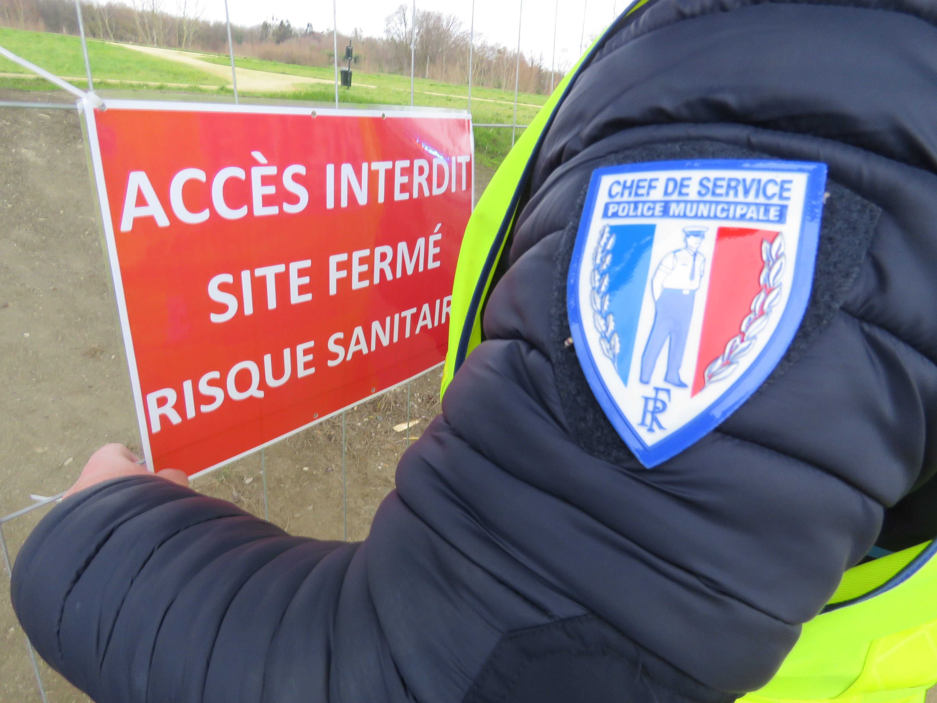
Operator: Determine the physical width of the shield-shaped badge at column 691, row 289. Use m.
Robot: I'd say 0.077m.
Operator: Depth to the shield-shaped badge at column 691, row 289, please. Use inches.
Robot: Its depth is about 8.8in.
